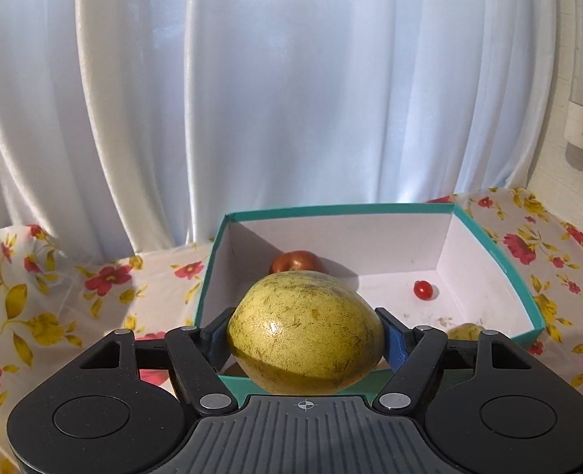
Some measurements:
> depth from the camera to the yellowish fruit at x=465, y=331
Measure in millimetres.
249 mm
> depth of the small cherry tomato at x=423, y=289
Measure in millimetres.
353 mm
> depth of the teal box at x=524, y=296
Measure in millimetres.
216 mm
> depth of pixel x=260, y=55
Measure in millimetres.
339 mm
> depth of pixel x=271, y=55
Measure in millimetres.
343 mm
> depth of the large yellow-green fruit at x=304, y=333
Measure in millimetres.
99 mm
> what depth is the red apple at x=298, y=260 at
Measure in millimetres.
342 mm
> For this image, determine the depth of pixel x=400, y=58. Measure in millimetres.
384 mm
